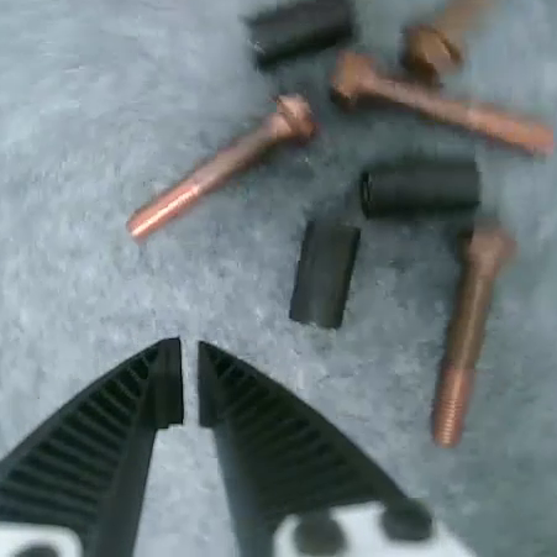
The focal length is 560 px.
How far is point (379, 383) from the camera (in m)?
0.195
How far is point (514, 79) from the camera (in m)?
0.186
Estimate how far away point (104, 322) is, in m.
0.207
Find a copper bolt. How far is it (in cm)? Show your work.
Pixel: (224, 168)
Edge pixels: (131, 217), (308, 108)
Size in pixels = sqrt((308 - 131)**2 + (217 - 108)**2) = 208 px
Real size ~ 7.2 cm
Distance from the camera = focal length * real size / size in pixels = 560 * 7.2 / 208 = 19.4 cm
